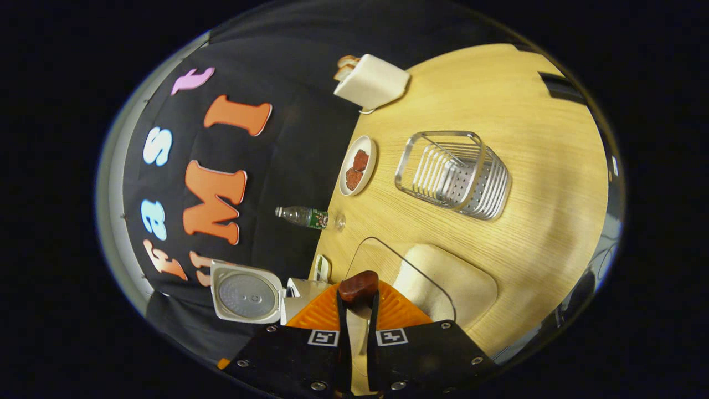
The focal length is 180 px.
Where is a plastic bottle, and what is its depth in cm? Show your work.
Pixel: (311, 218)
Opposite edges: (275, 211), (344, 224)
Span in the image = sqrt((344 - 275)^2 + (224 - 211)^2) = 70 px
True span ≈ 21.8 cm
Depth = focal length * true span / span in the image = 180 * 21.8 / 70 = 56.1 cm
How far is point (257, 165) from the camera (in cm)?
61.3
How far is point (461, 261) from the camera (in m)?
0.179
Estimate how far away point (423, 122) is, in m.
0.315
